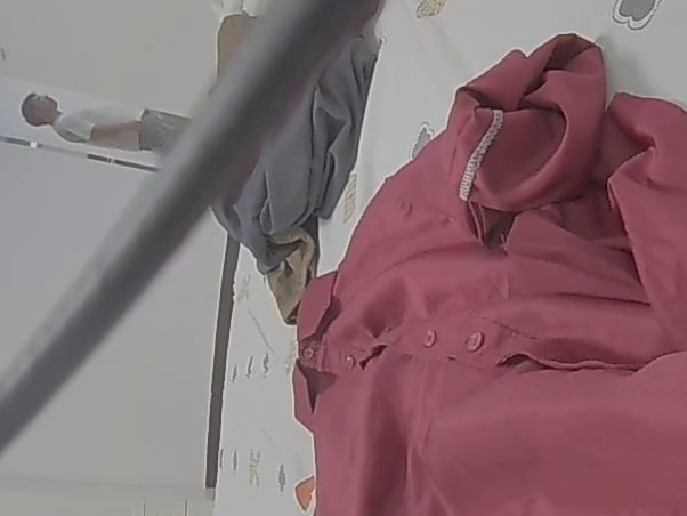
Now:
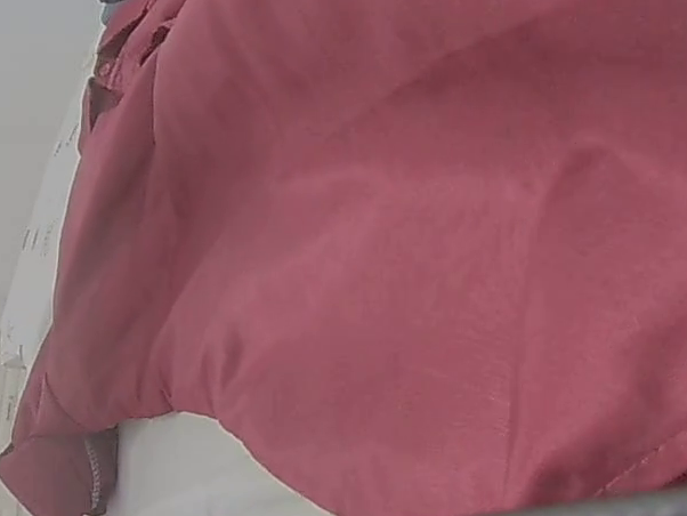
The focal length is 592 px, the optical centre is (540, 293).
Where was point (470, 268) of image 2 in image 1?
out of view
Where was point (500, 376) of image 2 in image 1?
out of view
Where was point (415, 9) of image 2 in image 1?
out of view
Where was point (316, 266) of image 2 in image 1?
out of view
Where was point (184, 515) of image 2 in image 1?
out of view
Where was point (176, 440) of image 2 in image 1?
out of view
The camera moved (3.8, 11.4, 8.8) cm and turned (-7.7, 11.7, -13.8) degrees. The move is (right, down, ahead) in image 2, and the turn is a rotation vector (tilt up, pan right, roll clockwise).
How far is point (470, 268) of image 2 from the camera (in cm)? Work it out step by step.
In image 1: out of view, so can't triangulate
Depth ≈ 14.8 cm
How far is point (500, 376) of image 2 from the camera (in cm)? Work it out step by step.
In image 1: out of view, so can't triangulate
Depth ≈ 13.5 cm
